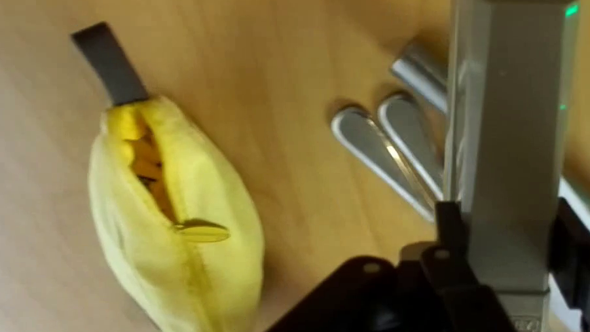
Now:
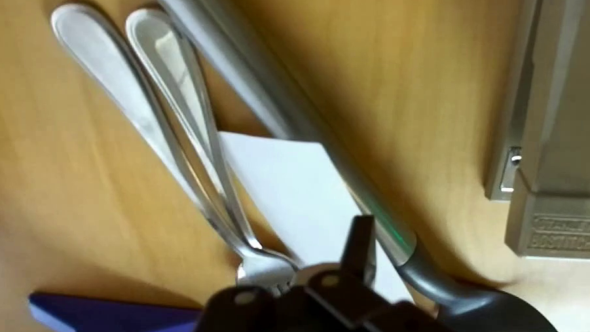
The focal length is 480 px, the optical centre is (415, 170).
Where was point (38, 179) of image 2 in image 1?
[322, 242]
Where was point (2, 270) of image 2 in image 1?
hidden
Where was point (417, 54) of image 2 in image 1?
[580, 68]
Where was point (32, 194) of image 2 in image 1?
[318, 256]
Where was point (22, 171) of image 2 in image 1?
[312, 240]
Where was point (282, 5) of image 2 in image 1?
hidden
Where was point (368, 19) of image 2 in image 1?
hidden
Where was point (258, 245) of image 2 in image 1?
hidden
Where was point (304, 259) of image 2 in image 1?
hidden
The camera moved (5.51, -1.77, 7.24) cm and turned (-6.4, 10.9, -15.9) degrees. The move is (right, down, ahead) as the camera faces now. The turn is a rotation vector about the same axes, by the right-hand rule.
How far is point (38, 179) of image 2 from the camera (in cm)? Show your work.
Match in image 1: (322, 242)
Lens distortion: small
With the camera's turn undone = (322, 242) rotated by (6.4, -10.9, 15.9) degrees = (215, 148)
Disparity in x = 215 - 38 = 177 px
Pixels from centre = 215 - 415 = -200 px
Depth = (focal length * move right - pixels from centre * move ahead) / disparity = (480 * 5.51 - (-200) * 7.24) / 177 = (2644.8 - (-1448)) / 177 = 4092.8 / 177 = 23.1 cm
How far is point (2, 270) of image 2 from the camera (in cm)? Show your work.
Match in image 1: hidden, so can't triangulate
Depth ≈ 27.2 cm
